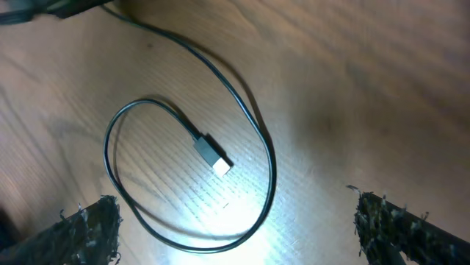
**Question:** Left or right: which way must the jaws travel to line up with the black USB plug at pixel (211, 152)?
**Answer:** From what I can see, left.

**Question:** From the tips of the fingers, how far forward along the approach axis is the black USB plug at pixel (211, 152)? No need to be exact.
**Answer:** 5 inches along the approach axis.

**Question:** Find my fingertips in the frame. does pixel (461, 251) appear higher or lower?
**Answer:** Pixel (461, 251) is lower in the frame.

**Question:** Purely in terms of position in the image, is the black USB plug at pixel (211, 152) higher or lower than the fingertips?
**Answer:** The black USB plug at pixel (211, 152) is higher in the image.

